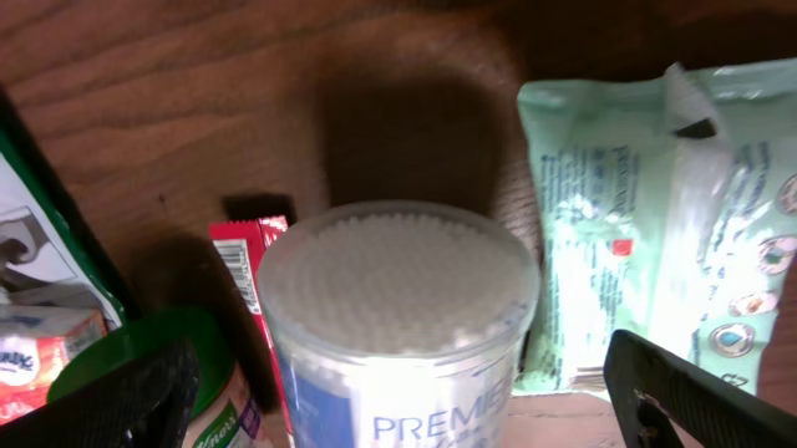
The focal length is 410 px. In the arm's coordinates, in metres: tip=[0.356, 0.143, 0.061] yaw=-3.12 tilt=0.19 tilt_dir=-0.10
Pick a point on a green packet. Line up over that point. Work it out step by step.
Green packet: pixel (631, 144)
Spot straight below the gripper: (393, 370)
Error right in the picture: about 0.056 m
Error up in the picture: about 0.047 m
Picture right, in the arm's axes = (cos(yaw), sin(yaw)) = (cos(-3.12), sin(-3.12)) = (-1.000, -0.022)
Picture up, in the arm's axes = (-sin(yaw), cos(yaw)) = (0.022, -1.000)
Move = error right * picture right + error up * picture up = 0.056 * (-1.000, -0.022) + 0.047 * (0.022, -1.000) = (-0.055, -0.048) m
New position = tip + move = (0.356, 0.143) + (-0.055, -0.048) = (0.301, 0.095) m
Distance to move = sqrt((-0.055)^2 + (-0.048)^2) = 0.073 m
Lined up already (within 0.02 m)? 0.073 >= 0.02, so no
